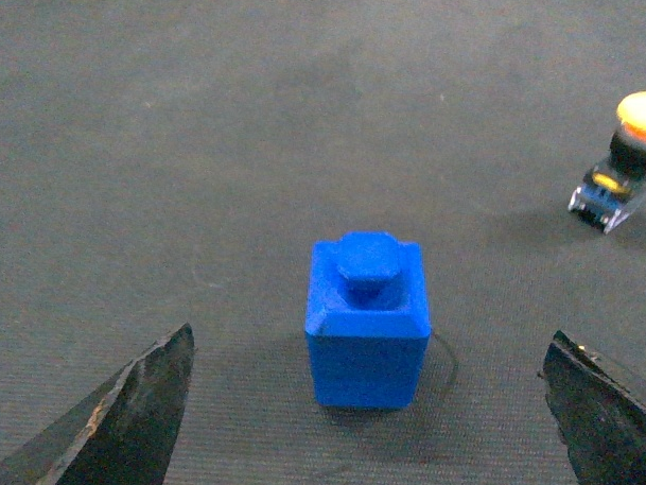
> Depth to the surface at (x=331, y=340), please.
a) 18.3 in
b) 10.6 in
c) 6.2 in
c
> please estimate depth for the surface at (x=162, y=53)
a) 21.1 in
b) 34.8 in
a
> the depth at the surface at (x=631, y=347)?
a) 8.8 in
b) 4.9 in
a
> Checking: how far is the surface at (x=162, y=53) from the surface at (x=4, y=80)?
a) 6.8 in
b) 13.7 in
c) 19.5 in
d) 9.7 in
a
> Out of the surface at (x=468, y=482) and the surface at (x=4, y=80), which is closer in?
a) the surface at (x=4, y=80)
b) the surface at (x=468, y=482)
b
